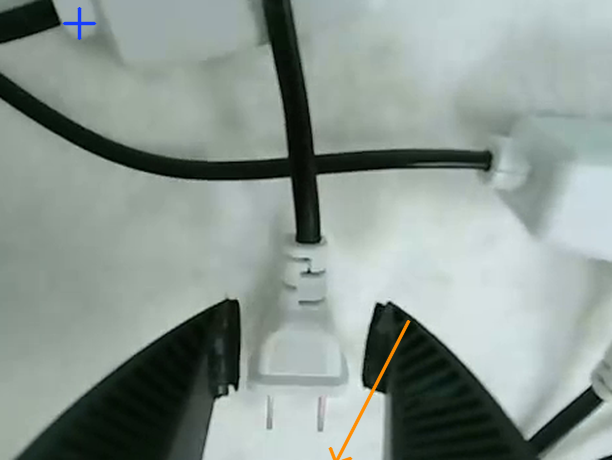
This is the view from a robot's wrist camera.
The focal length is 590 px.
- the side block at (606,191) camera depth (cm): 10.9
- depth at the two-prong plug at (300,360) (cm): 12.8
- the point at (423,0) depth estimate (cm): 12.2
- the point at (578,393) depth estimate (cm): 15.8
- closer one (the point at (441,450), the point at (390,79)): point at (441,450)
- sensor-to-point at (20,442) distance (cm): 15.4
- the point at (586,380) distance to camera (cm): 15.7
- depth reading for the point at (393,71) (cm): 12.7
